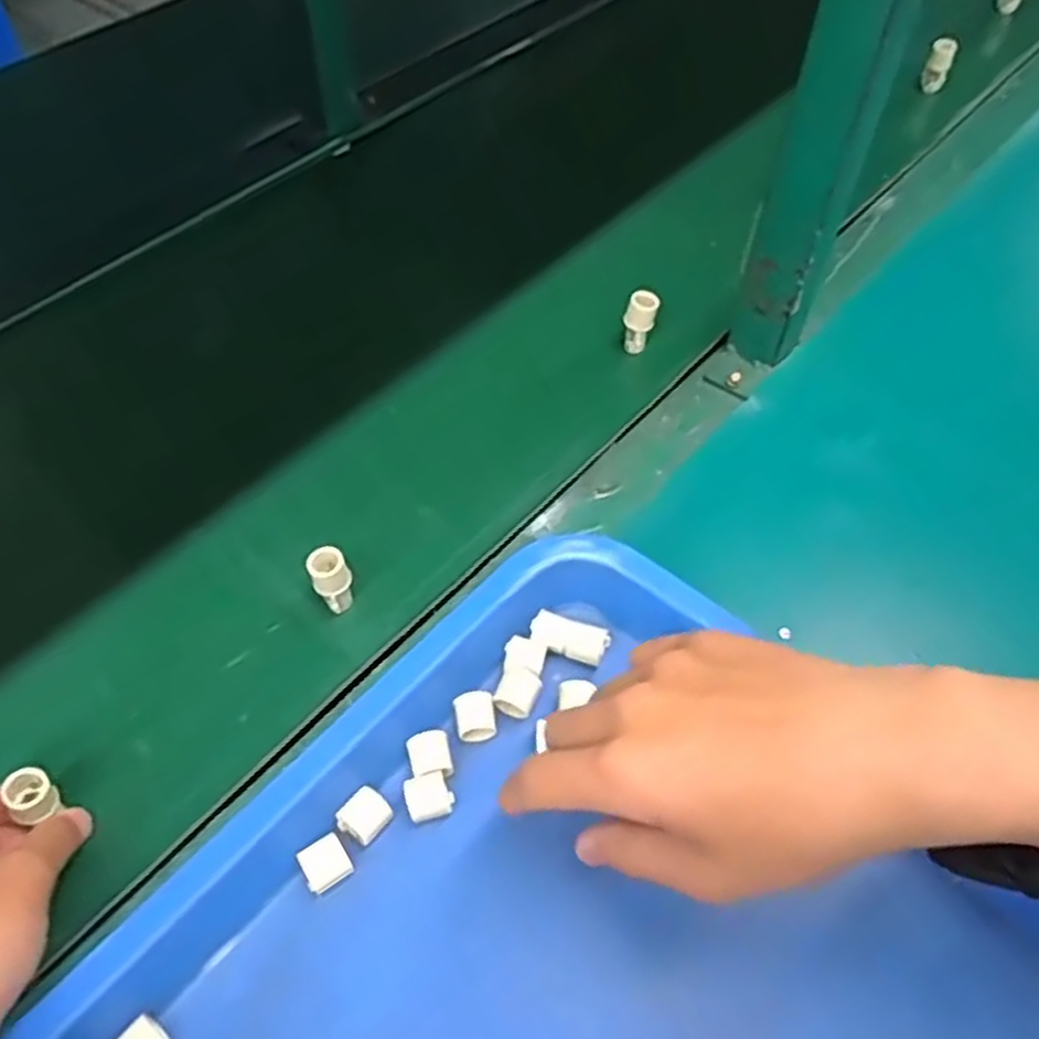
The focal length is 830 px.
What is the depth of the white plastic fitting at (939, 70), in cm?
78.6
